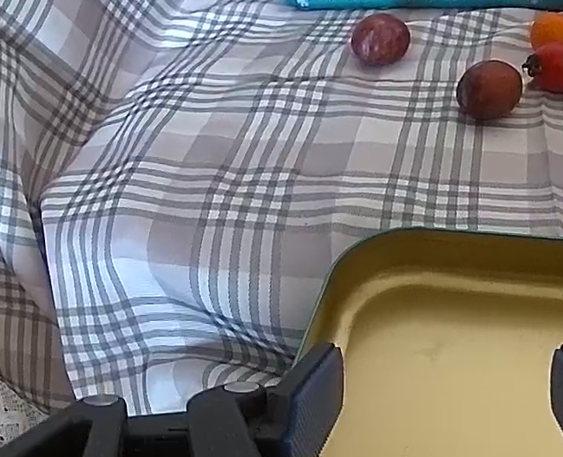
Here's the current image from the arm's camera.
Operator: Which lies at the greater depth: the spot at pixel (494, 186) or the spot at pixel (94, 178)?
Robot: The spot at pixel (94, 178).
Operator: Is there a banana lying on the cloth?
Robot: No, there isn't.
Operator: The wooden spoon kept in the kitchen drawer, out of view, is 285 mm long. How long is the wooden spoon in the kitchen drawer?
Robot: The wooden spoon is 285 mm long.
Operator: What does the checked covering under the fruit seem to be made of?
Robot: Woven fabric
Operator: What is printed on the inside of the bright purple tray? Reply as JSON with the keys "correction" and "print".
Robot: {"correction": "The tray is yellow-gold inside, not bright purple.", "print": "none visible"}
